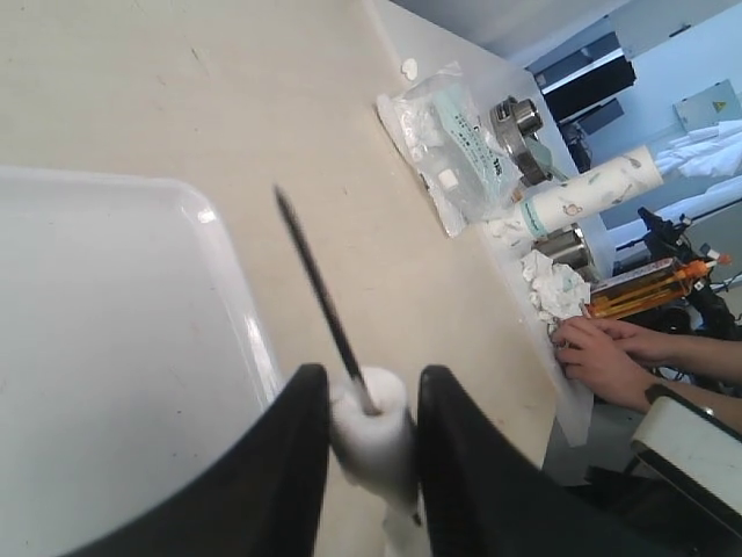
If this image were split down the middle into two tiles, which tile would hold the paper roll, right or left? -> Right.
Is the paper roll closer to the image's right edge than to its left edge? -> Yes.
